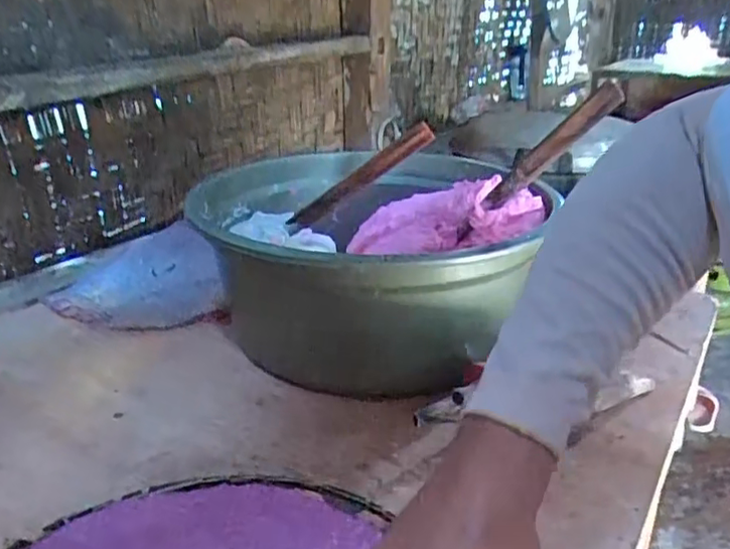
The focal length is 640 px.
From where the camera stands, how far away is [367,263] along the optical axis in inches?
21.37

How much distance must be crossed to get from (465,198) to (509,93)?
5.683 feet

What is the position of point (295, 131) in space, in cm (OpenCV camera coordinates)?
(-15.6, -32.0, 142.6)

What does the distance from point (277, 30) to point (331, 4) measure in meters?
0.135

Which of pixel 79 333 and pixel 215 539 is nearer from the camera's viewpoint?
pixel 215 539

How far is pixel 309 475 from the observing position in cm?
53.8

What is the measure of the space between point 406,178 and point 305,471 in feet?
1.528

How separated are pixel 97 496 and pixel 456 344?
1.152ft

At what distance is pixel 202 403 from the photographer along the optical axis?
62.5cm

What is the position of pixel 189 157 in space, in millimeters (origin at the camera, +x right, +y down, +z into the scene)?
(-318, -212, 1155)

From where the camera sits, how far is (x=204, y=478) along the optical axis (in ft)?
1.661

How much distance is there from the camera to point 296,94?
4.368 ft

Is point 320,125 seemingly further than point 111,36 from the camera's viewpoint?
Yes

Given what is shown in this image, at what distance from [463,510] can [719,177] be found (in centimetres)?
19.5

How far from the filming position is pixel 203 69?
1.044 m

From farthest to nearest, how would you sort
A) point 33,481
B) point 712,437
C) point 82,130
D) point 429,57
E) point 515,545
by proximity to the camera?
1. point 712,437
2. point 429,57
3. point 82,130
4. point 33,481
5. point 515,545

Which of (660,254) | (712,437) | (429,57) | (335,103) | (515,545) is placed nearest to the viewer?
(515,545)

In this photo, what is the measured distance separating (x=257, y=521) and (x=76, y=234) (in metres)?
0.695

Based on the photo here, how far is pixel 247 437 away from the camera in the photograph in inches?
22.81

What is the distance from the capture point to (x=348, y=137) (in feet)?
4.933

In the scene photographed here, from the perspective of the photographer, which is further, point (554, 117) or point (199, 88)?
point (554, 117)

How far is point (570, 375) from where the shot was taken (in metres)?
0.279

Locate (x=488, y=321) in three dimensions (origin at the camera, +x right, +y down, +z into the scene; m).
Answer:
(0.124, 0.047, 0.637)
